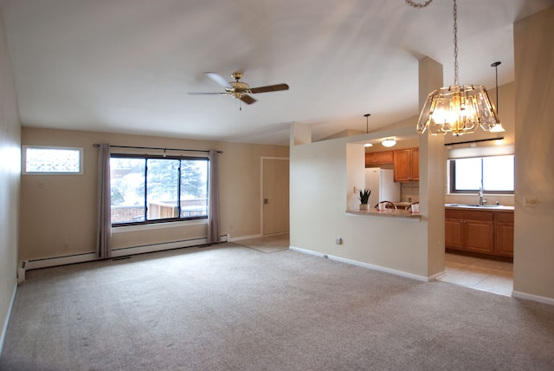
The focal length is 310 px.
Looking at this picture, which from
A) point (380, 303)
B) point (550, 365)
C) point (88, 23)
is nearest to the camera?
point (550, 365)

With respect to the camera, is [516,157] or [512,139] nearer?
[516,157]

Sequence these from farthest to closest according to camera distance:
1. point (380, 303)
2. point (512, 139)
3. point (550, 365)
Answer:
1. point (512, 139)
2. point (380, 303)
3. point (550, 365)

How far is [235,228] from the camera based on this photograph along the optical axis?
7.48m

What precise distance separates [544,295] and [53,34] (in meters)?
5.67

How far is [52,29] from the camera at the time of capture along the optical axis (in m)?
2.73

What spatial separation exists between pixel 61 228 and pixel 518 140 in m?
6.91

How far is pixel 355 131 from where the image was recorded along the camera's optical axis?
7.66m

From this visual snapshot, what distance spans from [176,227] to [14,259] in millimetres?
2945

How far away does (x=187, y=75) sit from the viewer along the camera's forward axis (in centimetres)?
388

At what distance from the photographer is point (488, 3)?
3080 mm

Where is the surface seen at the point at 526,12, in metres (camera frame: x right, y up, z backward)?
(2.72, 1.88, -3.33)

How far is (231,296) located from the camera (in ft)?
12.2

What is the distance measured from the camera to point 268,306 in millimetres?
3381

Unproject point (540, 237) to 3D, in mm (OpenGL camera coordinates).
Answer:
(2915, -579, -3379)

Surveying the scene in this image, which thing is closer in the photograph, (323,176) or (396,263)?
(396,263)

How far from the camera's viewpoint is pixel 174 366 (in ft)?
7.48

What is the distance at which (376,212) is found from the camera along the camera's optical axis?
4770 millimetres

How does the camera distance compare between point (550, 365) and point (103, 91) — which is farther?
point (103, 91)

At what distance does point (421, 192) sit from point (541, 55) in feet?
6.43

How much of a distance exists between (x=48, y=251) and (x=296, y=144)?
4846 millimetres

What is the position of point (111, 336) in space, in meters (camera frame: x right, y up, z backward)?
(-1.49, -1.35, -2.74)

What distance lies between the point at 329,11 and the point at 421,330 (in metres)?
3.11
